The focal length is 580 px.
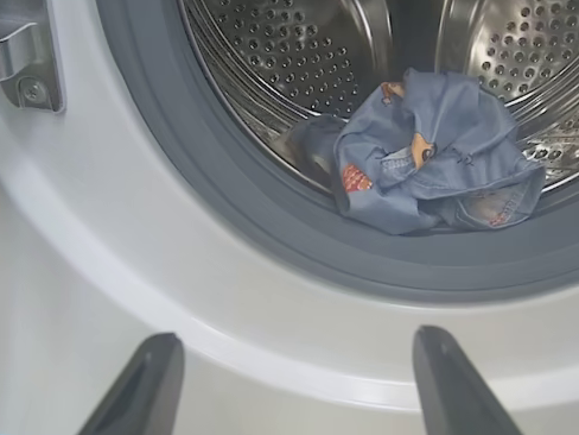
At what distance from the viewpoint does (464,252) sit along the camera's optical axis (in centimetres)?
33.9

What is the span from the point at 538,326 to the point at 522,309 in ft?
0.054

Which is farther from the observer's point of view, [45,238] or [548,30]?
[548,30]

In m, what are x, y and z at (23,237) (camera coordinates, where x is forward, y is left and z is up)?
(0.303, 0.136, -0.010)

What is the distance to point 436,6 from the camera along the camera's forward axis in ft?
1.831

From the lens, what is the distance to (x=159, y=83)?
26.7 cm

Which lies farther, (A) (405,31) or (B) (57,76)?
(A) (405,31)

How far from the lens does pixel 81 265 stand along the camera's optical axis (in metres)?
0.312

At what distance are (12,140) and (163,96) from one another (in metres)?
0.077

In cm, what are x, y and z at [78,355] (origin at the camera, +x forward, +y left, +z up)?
(35.3, 12.7, -8.4)

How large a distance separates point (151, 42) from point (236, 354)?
18.9cm

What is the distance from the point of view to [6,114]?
274mm

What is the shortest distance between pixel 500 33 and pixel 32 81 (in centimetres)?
45.5

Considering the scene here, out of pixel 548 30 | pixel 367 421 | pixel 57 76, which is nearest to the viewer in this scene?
pixel 57 76

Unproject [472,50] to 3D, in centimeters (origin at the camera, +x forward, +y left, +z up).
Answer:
(57.6, -18.2, 16.5)

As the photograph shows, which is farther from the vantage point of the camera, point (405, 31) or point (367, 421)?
point (405, 31)

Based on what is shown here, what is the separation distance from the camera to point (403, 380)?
1.200 ft

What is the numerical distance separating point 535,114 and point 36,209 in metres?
0.494

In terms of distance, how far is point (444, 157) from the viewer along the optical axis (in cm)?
34.7

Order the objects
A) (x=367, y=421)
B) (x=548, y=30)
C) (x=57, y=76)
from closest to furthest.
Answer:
(x=57, y=76) < (x=367, y=421) < (x=548, y=30)

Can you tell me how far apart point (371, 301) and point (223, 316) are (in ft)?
0.289

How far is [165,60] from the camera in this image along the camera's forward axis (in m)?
0.262

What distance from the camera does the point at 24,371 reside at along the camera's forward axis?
0.367 m
